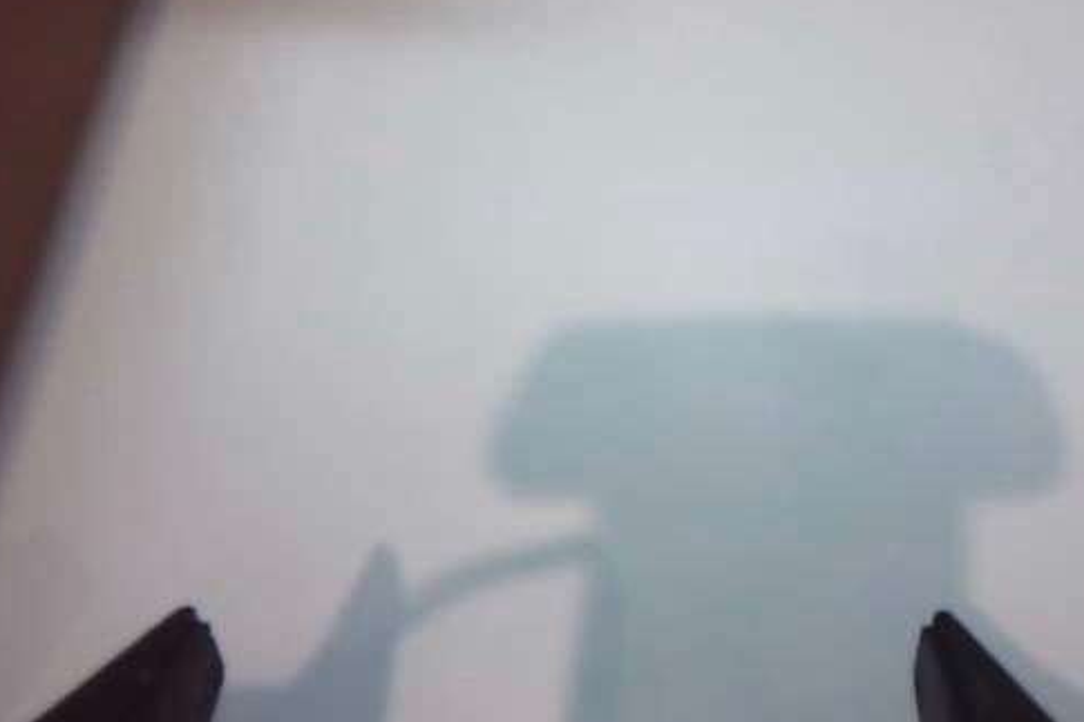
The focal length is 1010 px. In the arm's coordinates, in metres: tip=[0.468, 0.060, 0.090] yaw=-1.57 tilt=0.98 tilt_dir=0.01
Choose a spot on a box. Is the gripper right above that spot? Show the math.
Box: pixel (18, 57)
Where the gripper would land: (611, 673)
Offset right in the picture ≈ -0.094 m
Offset up in the picture ≈ 0.085 m
Picture right, in the arm's axes = (cos(yaw), sin(yaw)) = (cos(-1.57), sin(-1.57)) = (0.001, -1.000)
Picture up, in the arm's axes = (-sin(yaw), cos(yaw)) = (1.000, 0.001)
Move = offset right * picture right + offset up * picture up = -0.094 * (0.001, -1.000) + 0.085 * (1.000, 0.001) = (0.085, 0.094) m
New position = tip + move = (0.468, 0.060) + (0.085, 0.094) = (0.553, 0.154) m
Length of the move = sqrt(0.085^2 + 0.094^2) = 0.127 m
Lined up (within 0.02 m)? 0.127 >= 0.02, so no
